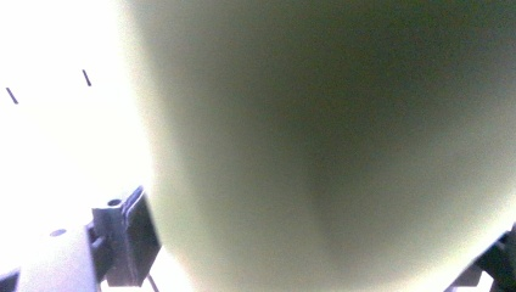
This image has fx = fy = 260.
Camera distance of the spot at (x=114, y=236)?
Roughly 0.064 metres.
